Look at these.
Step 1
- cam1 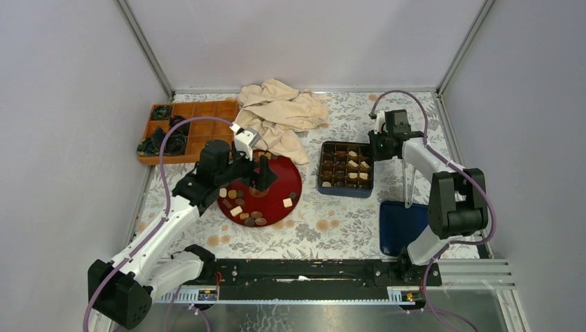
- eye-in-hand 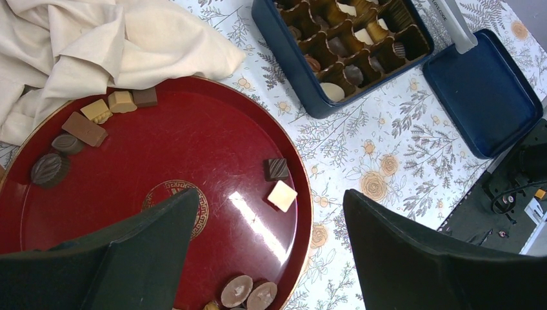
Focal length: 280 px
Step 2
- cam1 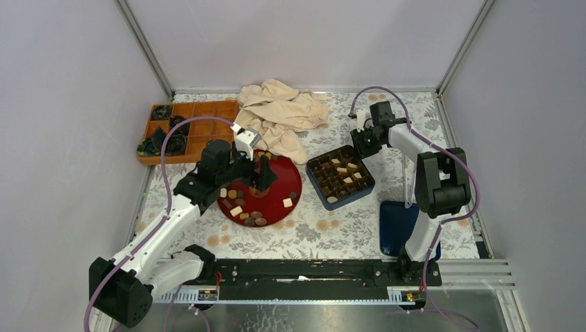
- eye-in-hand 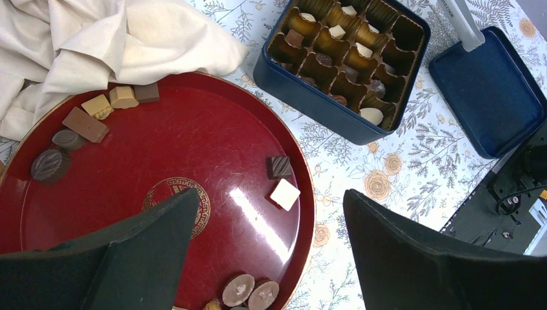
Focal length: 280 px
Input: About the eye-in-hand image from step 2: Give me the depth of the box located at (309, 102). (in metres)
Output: 0.327
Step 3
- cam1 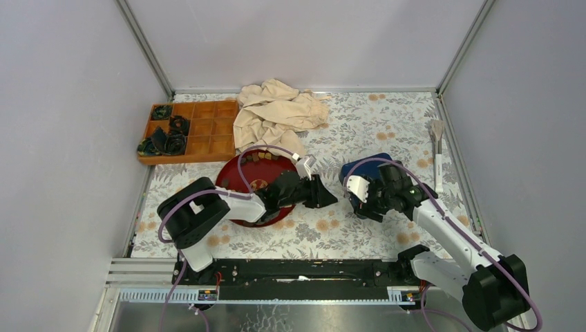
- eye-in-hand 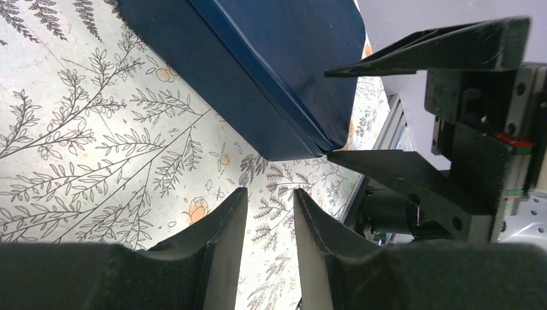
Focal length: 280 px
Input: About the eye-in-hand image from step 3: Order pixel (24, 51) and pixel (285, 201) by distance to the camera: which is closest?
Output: pixel (24, 51)
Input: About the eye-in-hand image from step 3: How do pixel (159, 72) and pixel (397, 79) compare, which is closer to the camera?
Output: pixel (159, 72)
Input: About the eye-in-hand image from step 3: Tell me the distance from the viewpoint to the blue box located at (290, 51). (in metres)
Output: 0.190
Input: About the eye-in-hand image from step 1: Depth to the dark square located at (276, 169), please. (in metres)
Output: 0.323
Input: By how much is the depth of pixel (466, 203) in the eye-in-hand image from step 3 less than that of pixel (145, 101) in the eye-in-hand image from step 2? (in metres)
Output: 0.139
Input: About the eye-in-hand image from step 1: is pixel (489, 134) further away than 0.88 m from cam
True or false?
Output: false
